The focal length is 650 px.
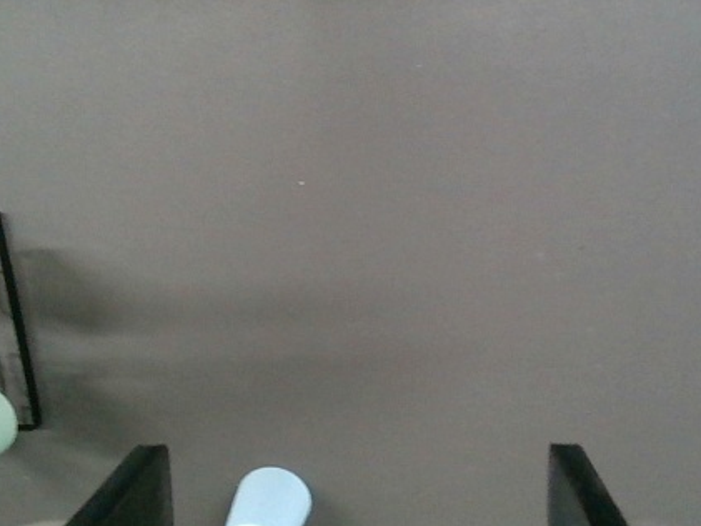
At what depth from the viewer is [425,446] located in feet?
2.098

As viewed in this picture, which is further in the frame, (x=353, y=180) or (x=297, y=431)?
(x=297, y=431)

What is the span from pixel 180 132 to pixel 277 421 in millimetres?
295

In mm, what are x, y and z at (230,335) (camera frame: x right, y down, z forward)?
(-115, 70, 633)

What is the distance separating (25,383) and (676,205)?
2.140 ft

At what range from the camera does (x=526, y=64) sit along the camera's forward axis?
53.8 centimetres

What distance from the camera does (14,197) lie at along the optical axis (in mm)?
625

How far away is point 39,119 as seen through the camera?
60.2cm

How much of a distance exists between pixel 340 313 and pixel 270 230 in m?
0.102

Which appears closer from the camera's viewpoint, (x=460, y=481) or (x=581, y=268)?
(x=581, y=268)

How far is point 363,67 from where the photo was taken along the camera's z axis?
1.820ft

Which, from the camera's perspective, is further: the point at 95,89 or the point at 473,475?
the point at 473,475

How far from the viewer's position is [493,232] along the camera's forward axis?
1.895 ft

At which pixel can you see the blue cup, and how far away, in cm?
(263,521), 59.6 cm

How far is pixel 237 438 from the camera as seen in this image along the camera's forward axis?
2.169 ft

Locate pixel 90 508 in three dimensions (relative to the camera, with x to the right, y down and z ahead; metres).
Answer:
(-0.049, 0.046, 0.125)

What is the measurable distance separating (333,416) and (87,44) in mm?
415

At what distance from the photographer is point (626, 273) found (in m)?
0.573
